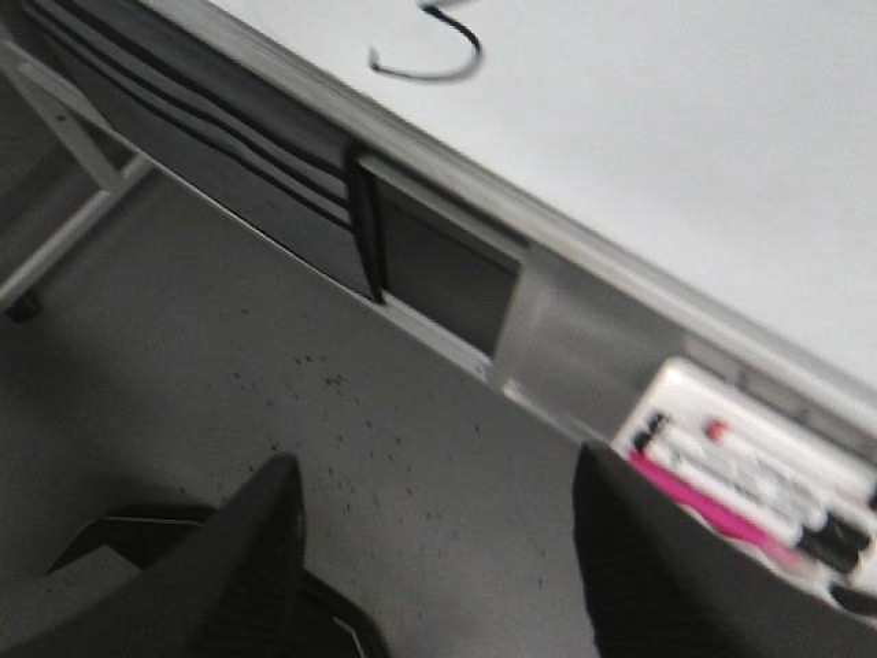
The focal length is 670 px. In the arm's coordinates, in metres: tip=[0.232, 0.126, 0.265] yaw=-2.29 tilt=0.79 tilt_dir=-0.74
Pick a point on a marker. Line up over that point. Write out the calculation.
Marker: at (826, 465)
Where the gripper would land: (437, 611)
Offset right in the picture ≈ 0.233 m
Offset up in the picture ≈ 0.060 m
Picture right, in the arm's axes = (cos(yaw), sin(yaw)) = (cos(-2.29), sin(-2.29)) = (-0.659, -0.752)
Picture up, in the arm's axes = (-sin(yaw), cos(yaw)) = (0.752, -0.659)
Move = offset right · picture right + offset up · picture up = 0.233 · (-0.659, -0.752) + 0.060 · (0.752, -0.659) = (-0.108, -0.215) m
Goal = tip + move = (0.232, 0.126) + (-0.108, -0.215) = (0.124, -0.089) m
Distance to move = √((-0.108)² + (-0.215)²) = 0.241 m
Lined up before moving (within 0.02 m)? 0.241 ≥ 0.02, so no
